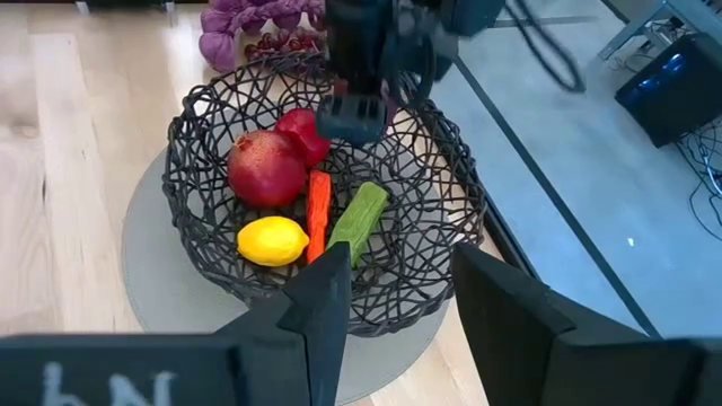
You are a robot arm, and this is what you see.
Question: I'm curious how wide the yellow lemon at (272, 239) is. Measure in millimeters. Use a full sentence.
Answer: The yellow lemon at (272, 239) is roughly 71 millimeters across.

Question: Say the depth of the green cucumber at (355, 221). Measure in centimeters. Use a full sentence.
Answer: In camera coordinates, the green cucumber at (355, 221) has a depth of 40 centimeters.

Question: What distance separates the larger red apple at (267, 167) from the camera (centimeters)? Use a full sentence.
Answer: The camera is separated from the larger red apple at (267, 167) by 36 centimeters.

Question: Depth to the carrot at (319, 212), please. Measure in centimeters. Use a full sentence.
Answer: The carrot at (319, 212) has a depth from the camera of 40 centimeters.

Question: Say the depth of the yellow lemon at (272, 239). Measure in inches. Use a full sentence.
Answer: The distance from the camera to the yellow lemon at (272, 239) is 14 inches.

